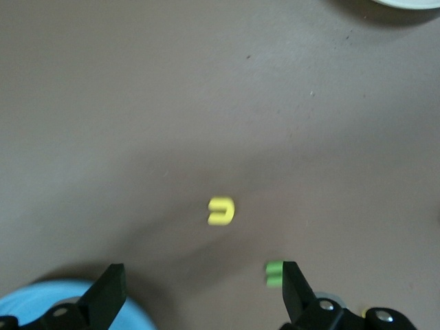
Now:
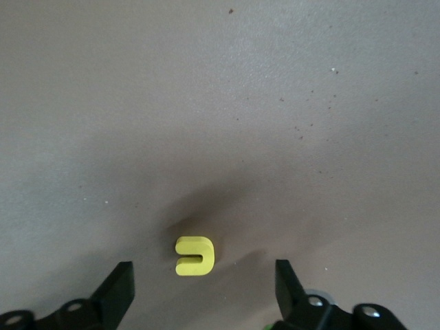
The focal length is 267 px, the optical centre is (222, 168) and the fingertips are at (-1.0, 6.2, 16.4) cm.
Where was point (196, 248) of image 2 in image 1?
[222, 207]
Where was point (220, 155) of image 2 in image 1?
[238, 146]
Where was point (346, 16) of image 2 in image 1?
[319, 61]
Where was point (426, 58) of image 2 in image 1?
[370, 87]
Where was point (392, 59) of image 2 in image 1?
[349, 87]
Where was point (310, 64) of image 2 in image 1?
[297, 89]
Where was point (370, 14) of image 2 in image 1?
[334, 59]
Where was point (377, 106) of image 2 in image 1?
[340, 117]
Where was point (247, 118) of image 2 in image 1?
[256, 123]
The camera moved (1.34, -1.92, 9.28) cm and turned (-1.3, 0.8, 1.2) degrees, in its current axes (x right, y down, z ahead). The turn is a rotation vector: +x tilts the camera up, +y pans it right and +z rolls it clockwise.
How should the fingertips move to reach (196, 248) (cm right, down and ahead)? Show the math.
Match in image 1: (222, 207)
Lens distortion: small
Without the rotation = (222, 207) rotated by (1.3, -0.8, -1.2) degrees = (219, 201)
Parallax in y = 201 - 248 = -47 px
Pixels from centre = 201 - 168 = 33 px
Depth = (focal length × move down - pixels from centre × move ahead) / parallax = (267 × (-1.92) - 33 × 9.28) / (-47) = (-512.64 - 306.24) / (-47) = -818.88 / (-47) = 17.4 cm
Right of the camera = (x - centre x) × depth / focal length = (196 - 222) × 17.4 / 267 = -1.7 cm
Down from the camera = (y - centre y) × depth / focal length = (248 - 168) × 17.4 / 267 = 5.2 cm
Offset = (right, down, depth) - fingertips = (-1.7, 5.2, 17.4) - (-1.0, 6.2, 16.4) = (-0.7, -1.0, 1.0) cm
Between the fingers? maybe
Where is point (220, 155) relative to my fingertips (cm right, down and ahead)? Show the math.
Match in image 1: (238, 146)
Lens distortion: small
Without the rotation = (238, 146) rotated by (1.3, -0.8, -1.2) degrees = (234, 140)
Parallax in y = 140 - 155 = -15 px
Pixels from centre = 140 - 168 = -28 px
Depth = (focal length × move down - pixels from centre × move ahead) / parallax = (267 × (-1.92) - (-28) × 9.28) / (-15) = (-512.64 - (-259.84)) / (-15) = -252.8 / (-15) = 16.9 cm
Right of the camera = (x - centre x) × depth / focal length = (220 - 222) × 16.9 / 267 = -0.1 cm
Down from the camera = (y - centre y) × depth / focal length = (155 - 168) × 16.9 / 267 = -0.8 cm
Offset = (right, down, depth) - fingertips = (-0.1, -0.8, 16.9) - (-1.0, 6.2, 16.4) = (0.9, -7.0, 0.5) cm
Between the fingers? no
